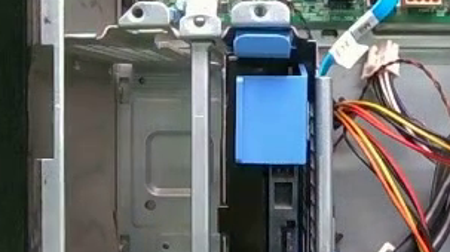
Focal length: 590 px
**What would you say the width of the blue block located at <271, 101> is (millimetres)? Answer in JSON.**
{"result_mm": 21}

